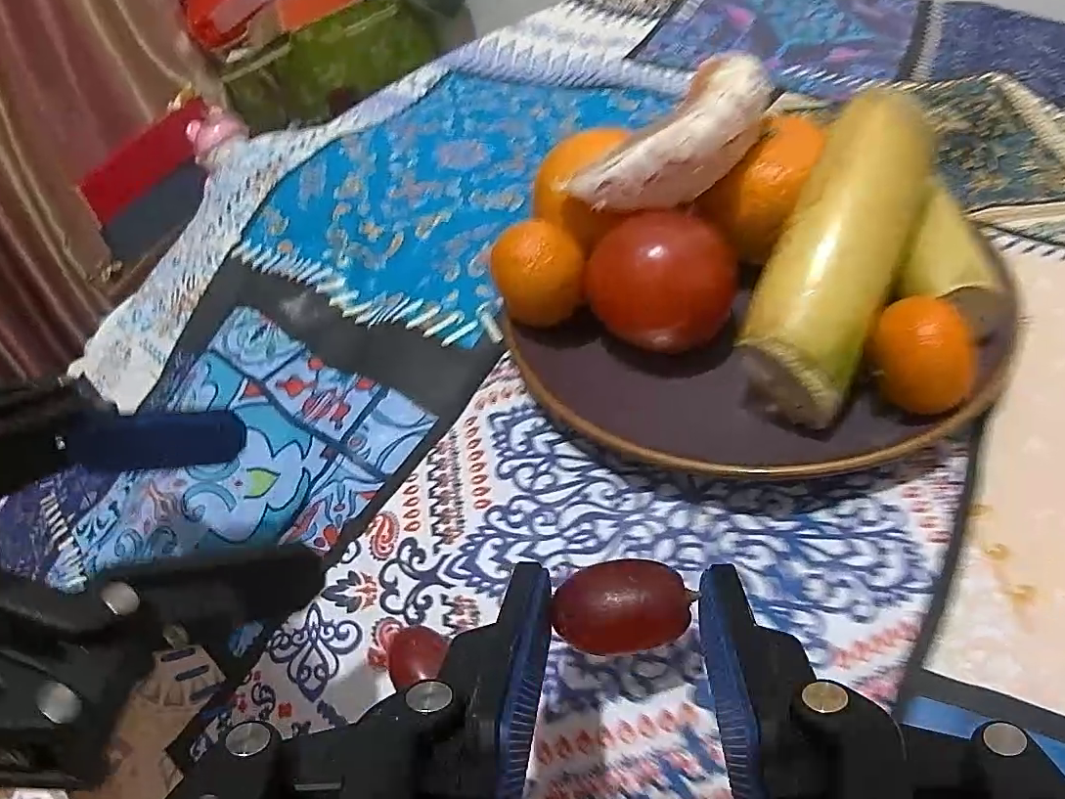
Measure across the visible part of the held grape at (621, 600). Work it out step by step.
True size ≈ 1.8 cm
Endpoints: (621, 559), (621, 655)
Size in pixels = 655 - 559 = 96 px
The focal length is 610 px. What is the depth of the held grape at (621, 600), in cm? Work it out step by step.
Depth = focal length * true size / size in pixels = 610 * 1.8 / 96 = 11.4 cm
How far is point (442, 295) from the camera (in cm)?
23.9
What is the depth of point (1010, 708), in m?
0.12
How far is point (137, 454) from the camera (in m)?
0.13
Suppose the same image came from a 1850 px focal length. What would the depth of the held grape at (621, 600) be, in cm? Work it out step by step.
Depth = focal length * true size / size in pixels = 1850 * 1.8 / 96 = 34.7 cm
